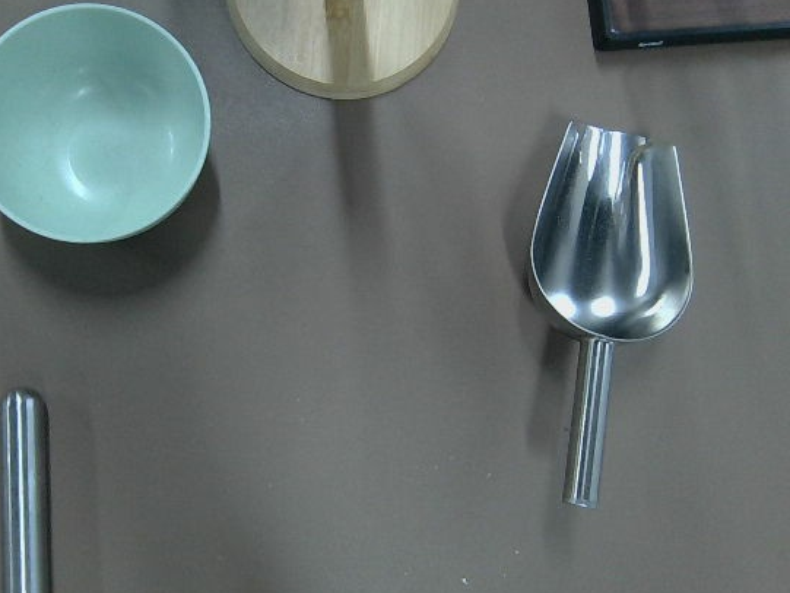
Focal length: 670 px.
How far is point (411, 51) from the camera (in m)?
0.43
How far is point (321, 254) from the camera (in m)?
0.43
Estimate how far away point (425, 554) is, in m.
0.42
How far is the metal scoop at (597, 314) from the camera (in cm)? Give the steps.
True size: about 7.7 cm
Opposite edges: (546, 314), (679, 314)
Size in the image = 679 - 546 = 133 px
Distance from the camera = focal length * true size / size in the image = 670 * 7.7 / 133 = 38.8 cm
